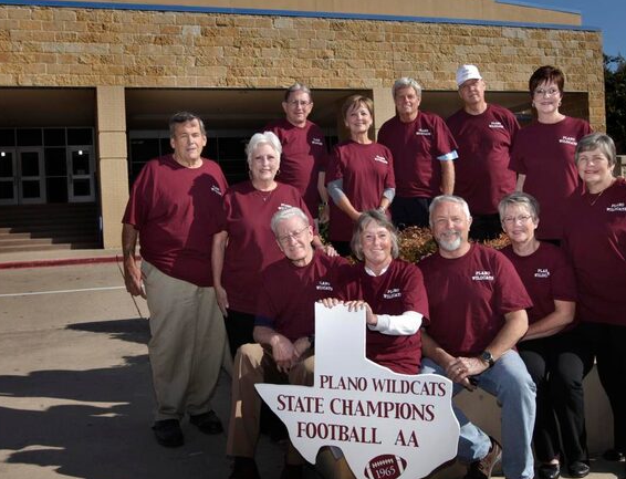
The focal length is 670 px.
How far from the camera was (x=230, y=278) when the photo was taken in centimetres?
405

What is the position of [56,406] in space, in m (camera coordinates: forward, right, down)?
(4.84, -1.86, 1.21)

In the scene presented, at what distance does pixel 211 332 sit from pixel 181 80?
45.5 feet

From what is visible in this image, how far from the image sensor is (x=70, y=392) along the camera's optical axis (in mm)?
5187

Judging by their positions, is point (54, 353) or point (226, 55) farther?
point (226, 55)

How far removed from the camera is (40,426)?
14.5ft

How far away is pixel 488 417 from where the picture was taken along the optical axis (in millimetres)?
3697

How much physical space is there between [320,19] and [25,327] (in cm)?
1311

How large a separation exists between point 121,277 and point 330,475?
9.16 m

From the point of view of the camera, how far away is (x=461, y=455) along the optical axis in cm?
354

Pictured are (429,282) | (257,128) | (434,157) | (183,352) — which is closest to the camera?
(429,282)

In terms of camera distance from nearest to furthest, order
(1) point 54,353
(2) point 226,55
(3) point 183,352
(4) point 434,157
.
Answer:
(3) point 183,352
(4) point 434,157
(1) point 54,353
(2) point 226,55

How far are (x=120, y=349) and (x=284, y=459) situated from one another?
323cm

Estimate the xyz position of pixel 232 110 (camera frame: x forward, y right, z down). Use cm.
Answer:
(2220, -267, -431)

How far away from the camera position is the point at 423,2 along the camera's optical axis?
117ft

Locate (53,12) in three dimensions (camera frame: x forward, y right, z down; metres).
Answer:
(16.11, -6.36, -5.56)

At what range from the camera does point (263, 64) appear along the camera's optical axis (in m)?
17.8

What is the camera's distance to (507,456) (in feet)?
11.1

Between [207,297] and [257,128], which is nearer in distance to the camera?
[207,297]

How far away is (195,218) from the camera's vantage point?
4.21 meters

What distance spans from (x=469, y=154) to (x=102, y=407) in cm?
341

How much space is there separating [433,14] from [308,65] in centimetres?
2016

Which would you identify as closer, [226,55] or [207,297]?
[207,297]
